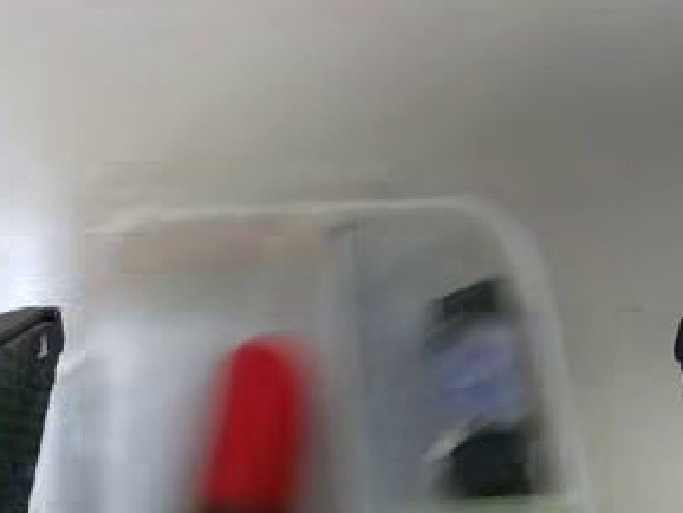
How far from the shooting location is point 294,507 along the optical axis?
172 mm

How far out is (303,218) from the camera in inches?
8.07

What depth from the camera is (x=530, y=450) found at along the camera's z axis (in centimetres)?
16.5

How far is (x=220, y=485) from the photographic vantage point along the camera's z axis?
0.160 m
